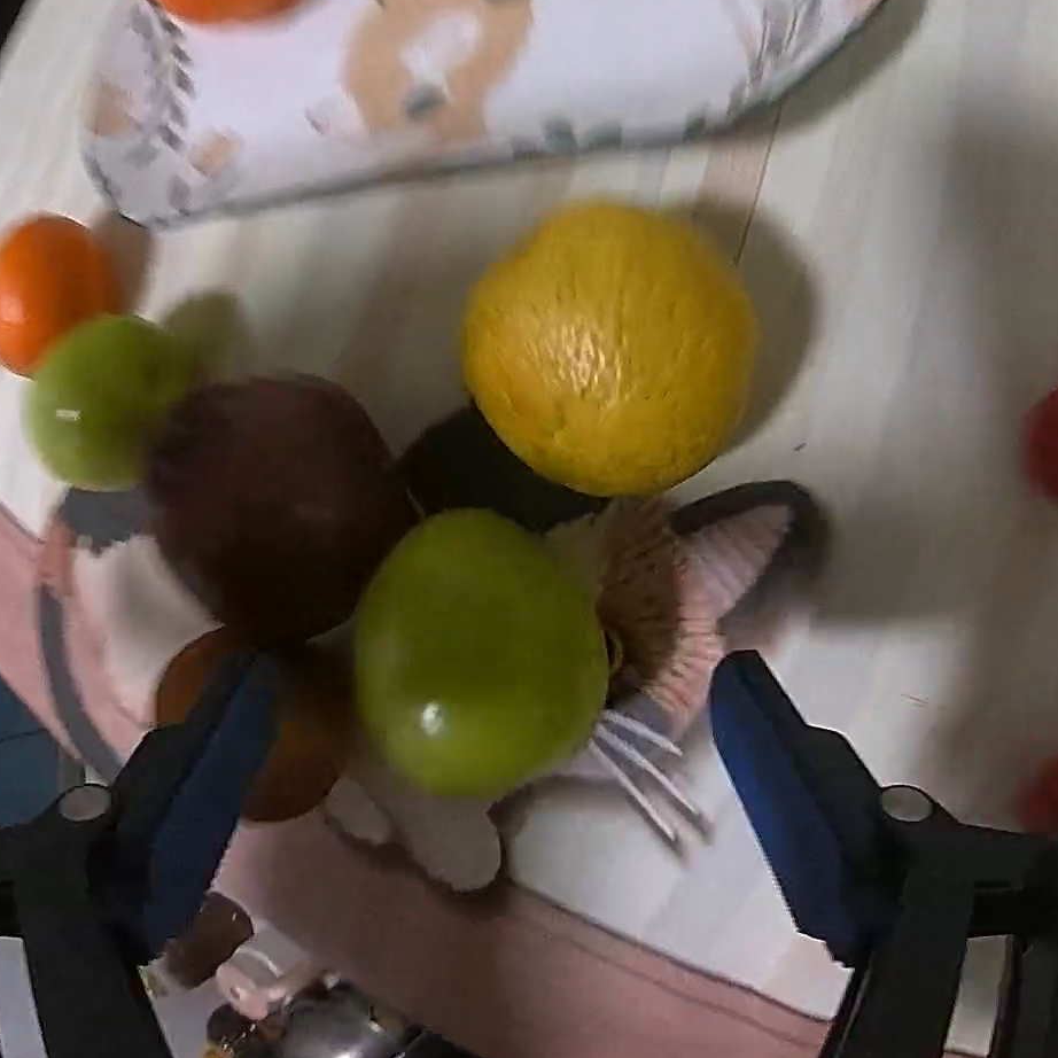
If the green apple located at column 481, row 653 slides right in the image, does the sideways gap between it and the dark brown fruit located at column 280, row 510 get smaller?
=> No
With col = 1 - int(2 * x / width), which index would the dark brown fruit located at column 280, row 510 get, column 0 or column 1?
=> Column 1
